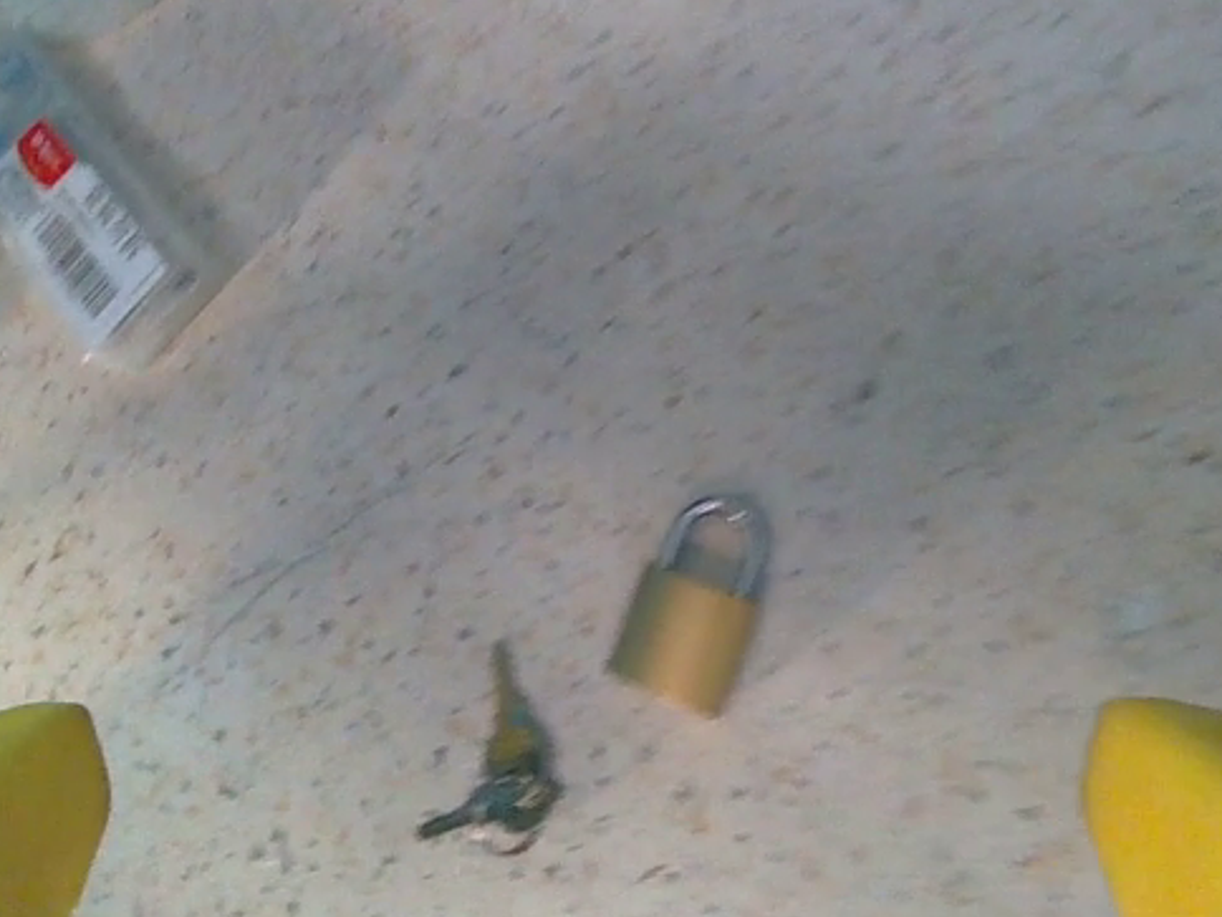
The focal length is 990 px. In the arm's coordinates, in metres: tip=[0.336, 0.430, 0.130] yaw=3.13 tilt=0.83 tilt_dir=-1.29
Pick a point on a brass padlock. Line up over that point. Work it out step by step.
Brass padlock: pixel (688, 627)
Where the gripper would land: (763, 732)
Gap right in the picture ≈ -0.012 m
Gap up in the picture ≈ 0.020 m
Picture right, in the arm's axes = (cos(yaw), sin(yaw)) = (cos(3.13), sin(3.13)) = (-1.000, 0.012)
Picture up, in the arm's axes = (-sin(yaw), cos(yaw)) = (-0.012, -1.000)
Move = gap right × picture right + gap up × picture up = -0.012 × (-1.000, 0.012) + 0.020 × (-0.012, -1.000) = (0.012, -0.020) m
Target = tip + move = (0.336, 0.430) + (0.012, -0.020) = (0.348, 0.410) m
Length of the move = √(0.012² + (-0.020)²) = 0.023 m
Lined up to begin with (within 0.02 m)? 0.023 ≥ 0.02, so no
